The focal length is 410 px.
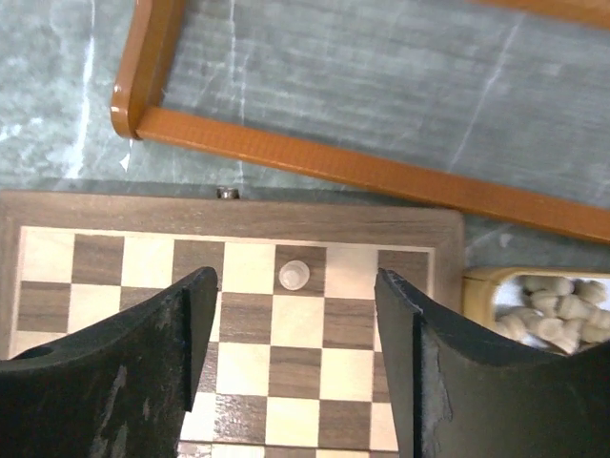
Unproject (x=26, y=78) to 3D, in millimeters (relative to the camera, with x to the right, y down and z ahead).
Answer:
(-192, -103, 284)

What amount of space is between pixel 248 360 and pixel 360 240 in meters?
0.098

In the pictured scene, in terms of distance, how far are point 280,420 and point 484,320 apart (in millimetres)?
130

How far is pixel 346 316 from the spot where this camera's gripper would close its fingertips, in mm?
107

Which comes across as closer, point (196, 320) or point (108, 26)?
point (196, 320)

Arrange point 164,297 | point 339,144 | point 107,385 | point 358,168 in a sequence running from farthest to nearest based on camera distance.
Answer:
1. point 339,144
2. point 358,168
3. point 164,297
4. point 107,385

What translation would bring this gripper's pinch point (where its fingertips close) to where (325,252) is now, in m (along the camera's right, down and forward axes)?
(0.016, -0.004, 0.100)

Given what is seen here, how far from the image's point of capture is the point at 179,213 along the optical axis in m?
0.252

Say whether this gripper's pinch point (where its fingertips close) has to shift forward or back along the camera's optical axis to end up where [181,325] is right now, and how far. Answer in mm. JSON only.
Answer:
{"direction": "back", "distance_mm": 36}

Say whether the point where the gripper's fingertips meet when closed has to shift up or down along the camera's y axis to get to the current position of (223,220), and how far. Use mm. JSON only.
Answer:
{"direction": "up", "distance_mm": 23}

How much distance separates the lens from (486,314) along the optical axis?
216 millimetres

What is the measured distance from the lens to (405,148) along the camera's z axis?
276mm

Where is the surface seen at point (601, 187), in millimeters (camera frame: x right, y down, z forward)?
(200, -28, 272)

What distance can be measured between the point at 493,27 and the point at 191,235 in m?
0.245

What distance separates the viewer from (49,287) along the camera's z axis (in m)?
0.251

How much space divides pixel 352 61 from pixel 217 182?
12.3 centimetres

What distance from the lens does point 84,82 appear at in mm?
283

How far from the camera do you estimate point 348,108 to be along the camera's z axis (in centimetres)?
27.8

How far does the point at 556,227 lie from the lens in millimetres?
246

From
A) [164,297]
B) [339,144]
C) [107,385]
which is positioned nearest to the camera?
[107,385]

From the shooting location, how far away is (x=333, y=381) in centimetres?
24.4

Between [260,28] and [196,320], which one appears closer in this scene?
[196,320]

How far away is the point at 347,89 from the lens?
27.9 centimetres

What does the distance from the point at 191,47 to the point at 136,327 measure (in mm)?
244

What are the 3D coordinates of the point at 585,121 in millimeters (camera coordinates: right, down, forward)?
(191, -73, 275)

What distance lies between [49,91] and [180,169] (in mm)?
107

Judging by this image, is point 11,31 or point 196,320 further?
point 11,31
